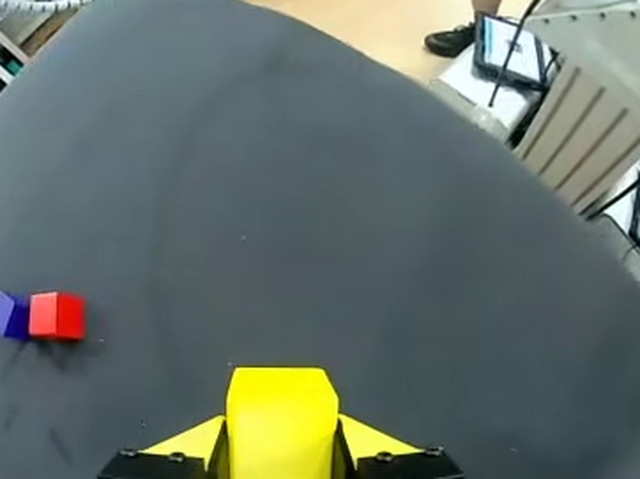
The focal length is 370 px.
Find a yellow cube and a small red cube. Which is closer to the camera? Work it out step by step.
Yellow cube: at (283, 409), depth ≈ 9.9 cm
Small red cube: at (55, 311), depth ≈ 22.1 cm
Comparison: 9.9 < 22.1
Closer to the camera: yellow cube
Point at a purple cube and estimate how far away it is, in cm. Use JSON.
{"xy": [7, 308], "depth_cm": 23.5}
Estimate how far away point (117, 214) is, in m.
0.265
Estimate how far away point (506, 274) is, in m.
0.196
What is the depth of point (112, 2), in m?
0.359
